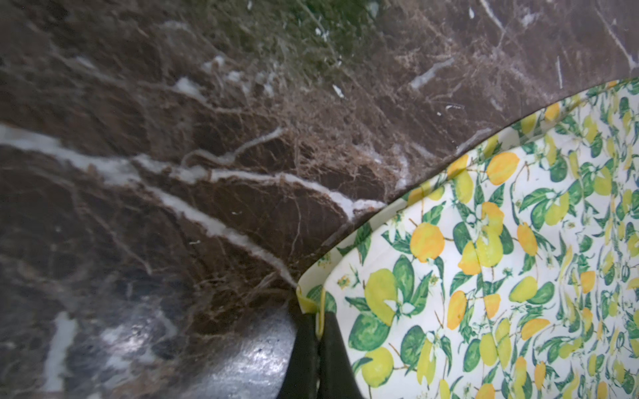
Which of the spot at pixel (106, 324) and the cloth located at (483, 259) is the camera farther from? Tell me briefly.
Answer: Looks like the cloth located at (483, 259).
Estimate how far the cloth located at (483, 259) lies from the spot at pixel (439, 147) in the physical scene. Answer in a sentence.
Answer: The distance is about 80 millimetres.
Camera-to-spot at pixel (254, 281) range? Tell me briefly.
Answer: Around 103 millimetres.
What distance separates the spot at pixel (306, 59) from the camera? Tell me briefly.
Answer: Around 110 millimetres.
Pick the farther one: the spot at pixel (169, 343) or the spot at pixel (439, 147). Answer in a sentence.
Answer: The spot at pixel (439, 147) is deeper.
